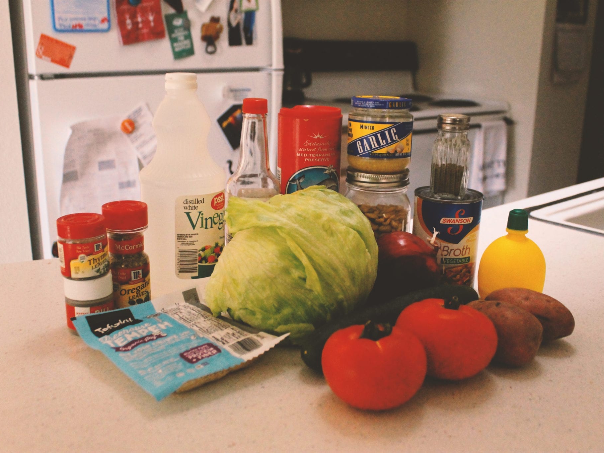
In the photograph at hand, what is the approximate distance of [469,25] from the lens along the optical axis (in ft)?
9.78

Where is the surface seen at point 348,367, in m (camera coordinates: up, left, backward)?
(-0.14, -0.05, -0.54)

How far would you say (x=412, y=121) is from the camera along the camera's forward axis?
0.79 m

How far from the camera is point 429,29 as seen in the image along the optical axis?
10.4ft

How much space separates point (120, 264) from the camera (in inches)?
28.1

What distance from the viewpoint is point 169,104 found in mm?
799

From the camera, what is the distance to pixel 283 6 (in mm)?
2774

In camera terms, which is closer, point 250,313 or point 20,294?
point 250,313

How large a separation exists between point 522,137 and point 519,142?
0.03 meters

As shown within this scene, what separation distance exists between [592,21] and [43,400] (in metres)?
3.40

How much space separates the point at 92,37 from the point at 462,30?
210 centimetres

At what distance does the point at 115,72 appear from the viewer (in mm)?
1759

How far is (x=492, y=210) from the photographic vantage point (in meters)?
1.26

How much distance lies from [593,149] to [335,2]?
1.90 meters

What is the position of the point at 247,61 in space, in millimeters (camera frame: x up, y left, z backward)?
(601, 199, -1979)

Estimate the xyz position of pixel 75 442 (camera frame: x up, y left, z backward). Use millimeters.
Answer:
(-200, 210, -503)

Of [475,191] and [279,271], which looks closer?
[279,271]

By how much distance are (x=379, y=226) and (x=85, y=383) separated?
449mm

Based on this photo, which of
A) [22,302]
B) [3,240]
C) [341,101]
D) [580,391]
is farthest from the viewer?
[341,101]

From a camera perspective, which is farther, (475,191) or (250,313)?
(475,191)

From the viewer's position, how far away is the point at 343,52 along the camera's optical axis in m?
2.90

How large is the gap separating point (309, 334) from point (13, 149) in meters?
1.46

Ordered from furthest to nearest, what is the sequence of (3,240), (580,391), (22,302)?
(3,240), (22,302), (580,391)
